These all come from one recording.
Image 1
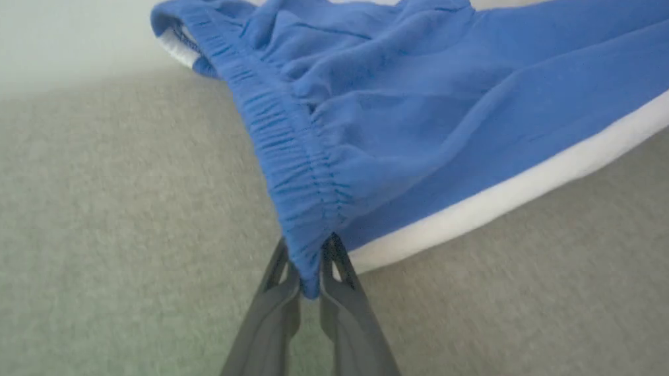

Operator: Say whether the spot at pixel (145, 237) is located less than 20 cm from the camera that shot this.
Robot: yes
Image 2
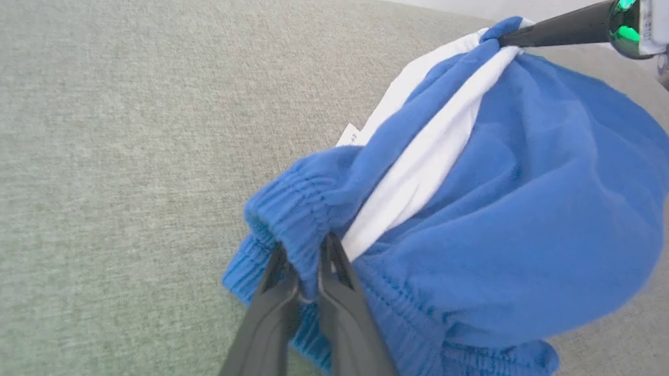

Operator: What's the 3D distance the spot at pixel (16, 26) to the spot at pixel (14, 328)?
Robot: approx. 14.8 cm
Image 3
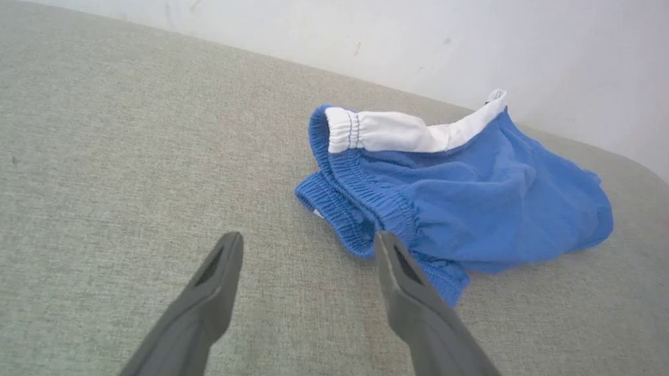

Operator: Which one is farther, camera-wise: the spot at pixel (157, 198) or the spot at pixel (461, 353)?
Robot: the spot at pixel (157, 198)
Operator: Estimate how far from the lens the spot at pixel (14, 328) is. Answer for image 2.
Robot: approx. 8.2 cm
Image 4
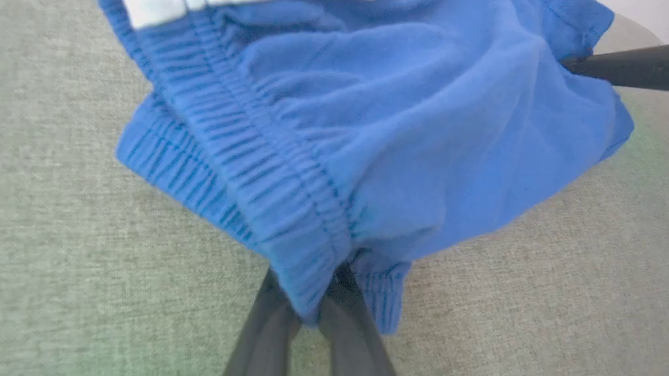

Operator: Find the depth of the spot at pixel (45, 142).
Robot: approx. 9.9 cm
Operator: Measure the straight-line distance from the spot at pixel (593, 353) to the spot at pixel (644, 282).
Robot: approx. 7.0 cm
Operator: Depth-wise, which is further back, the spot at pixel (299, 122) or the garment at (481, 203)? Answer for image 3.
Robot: the spot at pixel (299, 122)
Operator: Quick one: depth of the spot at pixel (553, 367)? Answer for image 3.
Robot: approx. 19.2 cm
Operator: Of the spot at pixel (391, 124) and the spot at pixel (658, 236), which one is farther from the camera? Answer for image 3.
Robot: the spot at pixel (658, 236)
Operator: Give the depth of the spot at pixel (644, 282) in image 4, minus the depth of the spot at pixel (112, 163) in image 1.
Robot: 3.2 cm
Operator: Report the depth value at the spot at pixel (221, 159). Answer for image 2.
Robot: approx. 13.7 cm
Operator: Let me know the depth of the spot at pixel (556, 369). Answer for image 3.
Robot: approx. 19.2 cm
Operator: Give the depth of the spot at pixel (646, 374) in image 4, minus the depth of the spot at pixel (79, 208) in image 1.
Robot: 2.6 cm
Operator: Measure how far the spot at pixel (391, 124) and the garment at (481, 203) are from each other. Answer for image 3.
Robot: approx. 6.9 cm
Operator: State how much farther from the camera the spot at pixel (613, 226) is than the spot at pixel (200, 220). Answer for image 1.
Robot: approx. 2.8 cm
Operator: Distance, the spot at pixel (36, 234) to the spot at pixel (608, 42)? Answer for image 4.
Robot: approx. 46.7 cm
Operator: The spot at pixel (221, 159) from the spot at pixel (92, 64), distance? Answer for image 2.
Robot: approx. 7.8 cm
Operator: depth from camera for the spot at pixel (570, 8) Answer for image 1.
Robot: approx. 20.1 cm
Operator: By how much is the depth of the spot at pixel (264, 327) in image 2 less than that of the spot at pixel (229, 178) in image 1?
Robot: 8.2 cm
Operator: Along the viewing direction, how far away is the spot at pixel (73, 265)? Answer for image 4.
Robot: approx. 8.7 cm
